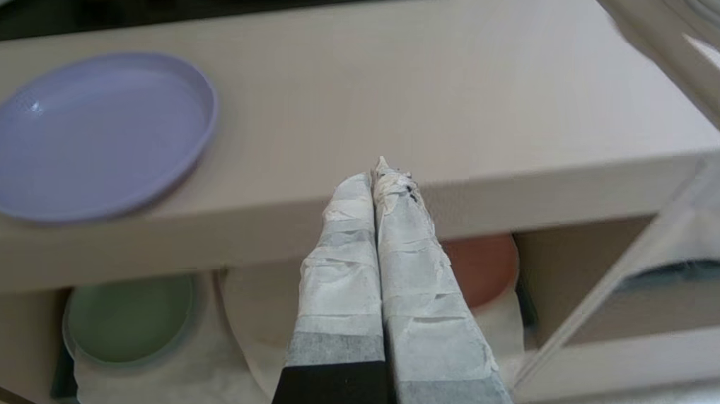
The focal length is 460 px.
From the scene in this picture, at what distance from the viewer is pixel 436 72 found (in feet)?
1.419

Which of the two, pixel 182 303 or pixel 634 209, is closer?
pixel 634 209

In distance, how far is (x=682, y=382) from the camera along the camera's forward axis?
1.120 metres

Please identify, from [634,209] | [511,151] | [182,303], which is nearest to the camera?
[511,151]

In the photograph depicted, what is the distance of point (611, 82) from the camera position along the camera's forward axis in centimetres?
42.4

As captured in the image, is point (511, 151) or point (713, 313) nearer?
point (511, 151)

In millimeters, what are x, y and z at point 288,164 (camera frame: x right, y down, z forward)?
(-58, -29, 360)

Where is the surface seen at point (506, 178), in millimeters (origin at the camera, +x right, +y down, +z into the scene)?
(113, -18, 360)

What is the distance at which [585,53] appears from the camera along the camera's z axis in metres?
0.453

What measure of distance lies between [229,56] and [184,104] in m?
0.078

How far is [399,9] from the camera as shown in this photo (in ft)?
1.630

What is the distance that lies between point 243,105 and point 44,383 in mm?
587

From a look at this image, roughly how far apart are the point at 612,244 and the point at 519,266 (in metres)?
0.221

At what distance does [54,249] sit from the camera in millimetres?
337

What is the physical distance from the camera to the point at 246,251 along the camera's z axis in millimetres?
386

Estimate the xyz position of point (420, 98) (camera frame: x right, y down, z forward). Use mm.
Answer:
(53, -92, 410)

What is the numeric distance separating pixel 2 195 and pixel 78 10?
27.4 cm

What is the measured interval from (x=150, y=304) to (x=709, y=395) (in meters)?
1.276

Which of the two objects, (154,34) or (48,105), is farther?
(154,34)

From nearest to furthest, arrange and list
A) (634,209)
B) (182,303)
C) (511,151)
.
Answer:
(511,151)
(634,209)
(182,303)

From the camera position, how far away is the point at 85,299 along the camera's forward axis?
2.349 feet

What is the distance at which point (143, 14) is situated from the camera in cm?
48.9

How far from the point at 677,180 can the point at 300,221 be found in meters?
0.332
